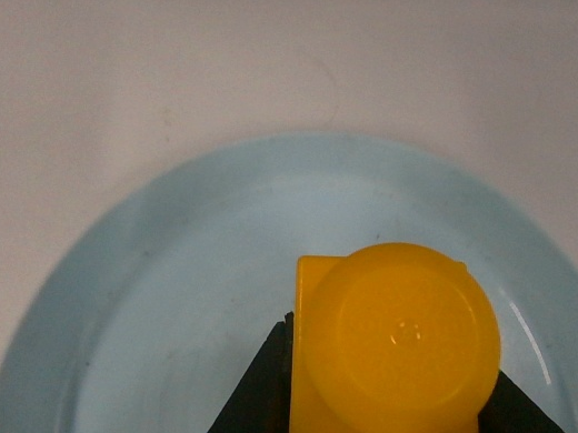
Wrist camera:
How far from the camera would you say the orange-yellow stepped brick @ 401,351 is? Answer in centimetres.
6.3
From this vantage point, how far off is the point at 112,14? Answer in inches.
8.5
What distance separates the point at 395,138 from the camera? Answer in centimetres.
18.8
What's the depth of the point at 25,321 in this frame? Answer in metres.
0.130
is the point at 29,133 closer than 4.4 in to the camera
No
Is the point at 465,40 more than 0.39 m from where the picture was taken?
No
